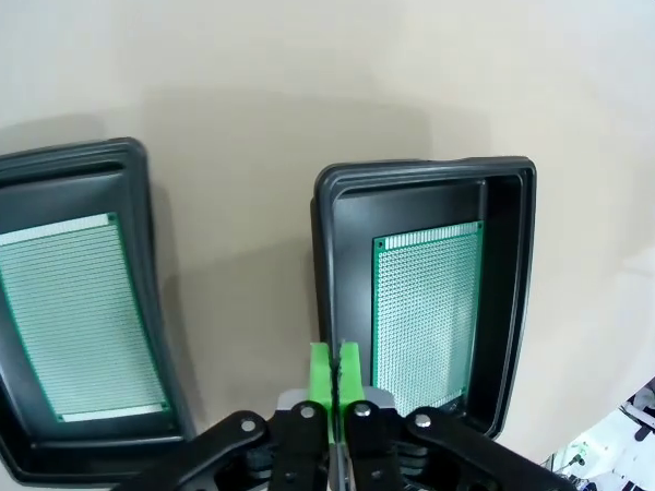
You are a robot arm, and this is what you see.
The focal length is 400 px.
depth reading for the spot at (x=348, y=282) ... 167 millimetres
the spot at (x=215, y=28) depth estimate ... 173 millimetres
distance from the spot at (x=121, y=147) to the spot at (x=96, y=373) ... 131 millimetres
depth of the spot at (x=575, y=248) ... 306 millimetres
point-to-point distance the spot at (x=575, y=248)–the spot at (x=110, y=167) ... 357 millimetres
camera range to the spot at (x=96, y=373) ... 190 millimetres
